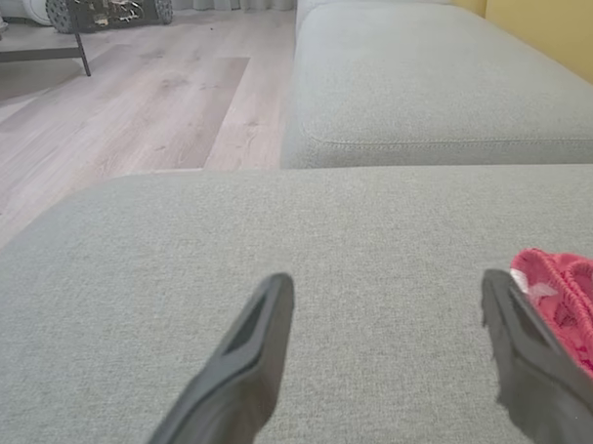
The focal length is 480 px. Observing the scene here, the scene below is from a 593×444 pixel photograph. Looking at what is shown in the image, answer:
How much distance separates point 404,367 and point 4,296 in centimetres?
28.7

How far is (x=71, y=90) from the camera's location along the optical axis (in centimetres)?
204.8

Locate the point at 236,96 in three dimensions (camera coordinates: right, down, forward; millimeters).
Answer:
(-217, -478, 1900)

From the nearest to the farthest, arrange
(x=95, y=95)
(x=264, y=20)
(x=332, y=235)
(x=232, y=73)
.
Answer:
1. (x=332, y=235)
2. (x=95, y=95)
3. (x=232, y=73)
4. (x=264, y=20)

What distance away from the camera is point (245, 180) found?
49.3 centimetres

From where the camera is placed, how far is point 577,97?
2.315 feet

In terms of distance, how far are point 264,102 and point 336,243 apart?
1.54m

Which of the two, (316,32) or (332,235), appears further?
(316,32)

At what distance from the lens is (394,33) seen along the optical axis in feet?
3.45

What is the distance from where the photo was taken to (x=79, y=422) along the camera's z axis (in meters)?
0.26

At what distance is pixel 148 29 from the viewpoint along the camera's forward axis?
3057mm

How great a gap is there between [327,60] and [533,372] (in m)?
0.92

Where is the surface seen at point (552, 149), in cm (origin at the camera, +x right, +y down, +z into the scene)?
(36.2, -10.5, 63.1)

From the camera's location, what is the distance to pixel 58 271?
1.259ft

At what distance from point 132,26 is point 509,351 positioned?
3416mm

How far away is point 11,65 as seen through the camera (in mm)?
2390

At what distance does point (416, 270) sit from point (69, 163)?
4.425ft

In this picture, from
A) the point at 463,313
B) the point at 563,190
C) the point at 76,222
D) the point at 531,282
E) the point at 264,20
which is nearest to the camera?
the point at 531,282

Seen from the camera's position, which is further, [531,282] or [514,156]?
[514,156]

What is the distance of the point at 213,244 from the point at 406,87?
18.82 inches

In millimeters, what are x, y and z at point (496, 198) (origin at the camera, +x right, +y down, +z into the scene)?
(178, -22, 404)

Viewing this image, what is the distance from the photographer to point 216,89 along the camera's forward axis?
199.7cm

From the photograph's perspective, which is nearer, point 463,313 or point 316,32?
point 463,313
